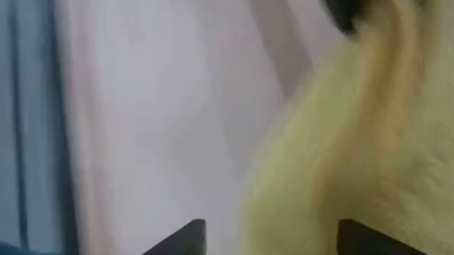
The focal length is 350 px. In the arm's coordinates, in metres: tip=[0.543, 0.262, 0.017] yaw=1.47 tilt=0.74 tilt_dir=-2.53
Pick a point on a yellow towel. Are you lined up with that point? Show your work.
Yellow towel: pixel (423, 146)
Going straight down, the gripper lands at: (291, 231)
Offset right in the picture ≈ 0.044 m
Offset up in the picture ≈ 0.027 m
Picture right, in the arm's axes = (cos(yaw), sin(yaw)) = (cos(1.47), sin(1.47)) = (0.101, 0.995)
Picture up, in the arm's axes = (-sin(yaw), cos(yaw)) = (-0.995, 0.101)
Move = offset right × picture right + offset up × picture up = 0.044 × (0.101, 0.995) + 0.027 × (-0.995, 0.101) = (-0.022, 0.047) m
Goal = tip + move = (0.543, 0.262) + (-0.022, 0.047) = (0.521, 0.309) m
Distance to move = √((-0.022)² + 0.047²) = 0.052 m
Lined up (within 0.02 m)? 0.052 ≥ 0.02, so no
